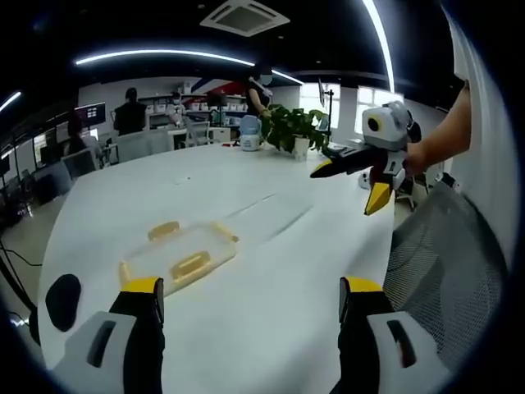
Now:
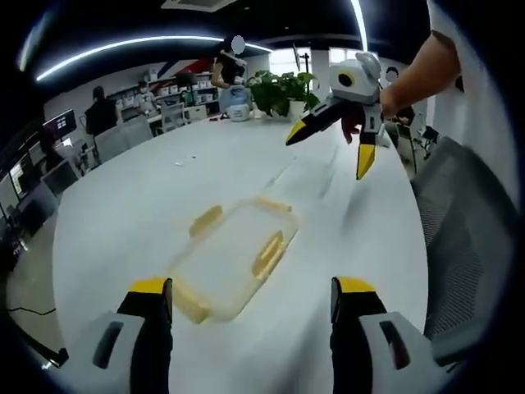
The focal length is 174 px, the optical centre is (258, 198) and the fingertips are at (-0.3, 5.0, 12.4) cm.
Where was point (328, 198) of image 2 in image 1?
[282, 236]
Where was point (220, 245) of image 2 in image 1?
[167, 252]
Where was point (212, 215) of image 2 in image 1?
[168, 228]
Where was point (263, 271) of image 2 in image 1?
[182, 278]
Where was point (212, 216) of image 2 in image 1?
[169, 229]
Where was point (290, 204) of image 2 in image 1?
[237, 235]
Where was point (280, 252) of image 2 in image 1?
[204, 269]
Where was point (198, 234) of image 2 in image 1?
[155, 240]
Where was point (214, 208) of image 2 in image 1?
[172, 223]
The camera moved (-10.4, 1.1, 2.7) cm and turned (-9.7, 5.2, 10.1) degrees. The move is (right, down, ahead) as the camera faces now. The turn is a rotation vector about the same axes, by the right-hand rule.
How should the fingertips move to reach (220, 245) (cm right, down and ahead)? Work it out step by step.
In image 1: (167, 252)
Lens distortion: too large to triangulate
Estimated depth: about 22.1 cm
Right of the camera: about -5.1 cm
Down from the camera: about 6.1 cm
Offset = (right, down, depth) - fingertips = (-5.1, 6.1, 22.1) - (-0.3, 5.0, 12.4) = (-4.8, 1.1, 9.7) cm
Is that point where the fingertips would close? no
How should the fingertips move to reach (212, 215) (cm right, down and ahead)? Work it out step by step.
In image 1: (168, 228)
Lens distortion: too large to triangulate
Estimated depth: about 22.6 cm
Right of the camera: about -6.2 cm
Down from the camera: about 2.2 cm
Offset = (right, down, depth) - fingertips = (-6.2, 2.2, 22.6) - (-0.3, 5.0, 12.4) = (-5.9, -2.8, 10.2) cm
Is that point where the fingertips would close? no
